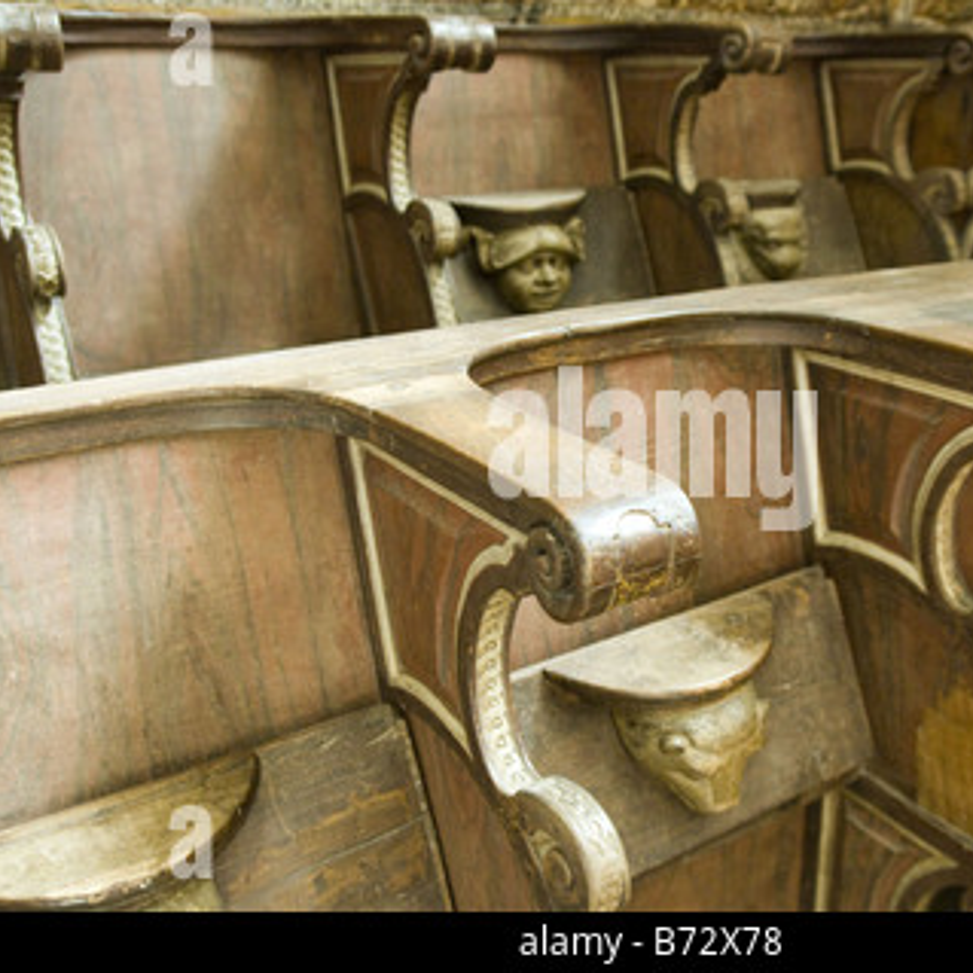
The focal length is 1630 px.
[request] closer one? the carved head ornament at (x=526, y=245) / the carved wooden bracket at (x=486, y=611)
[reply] The carved wooden bracket
